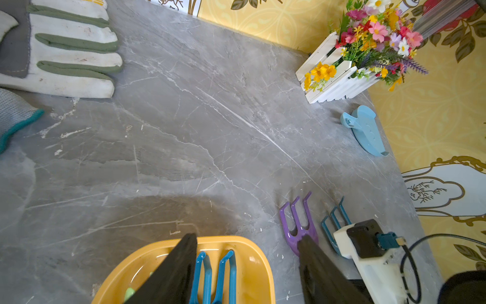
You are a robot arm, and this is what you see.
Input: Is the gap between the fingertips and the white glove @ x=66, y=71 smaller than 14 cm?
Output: no
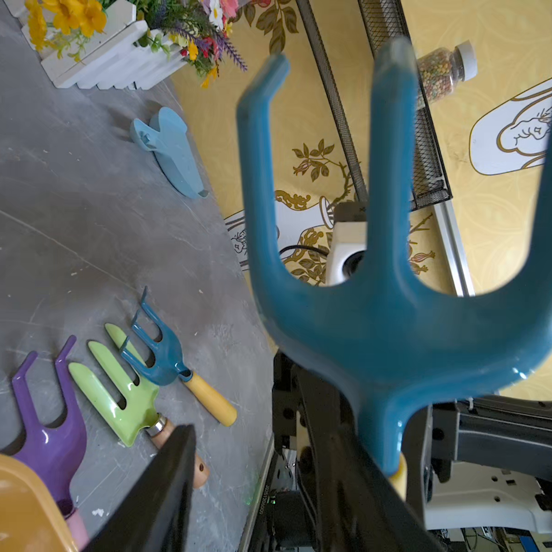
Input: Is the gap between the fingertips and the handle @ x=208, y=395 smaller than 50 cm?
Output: yes
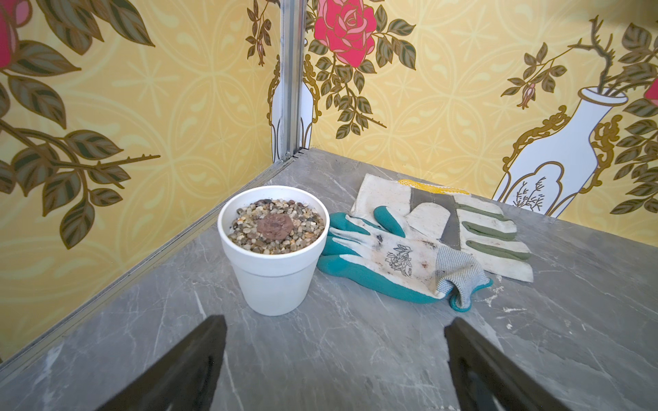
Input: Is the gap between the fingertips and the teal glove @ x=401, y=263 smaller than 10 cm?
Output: no
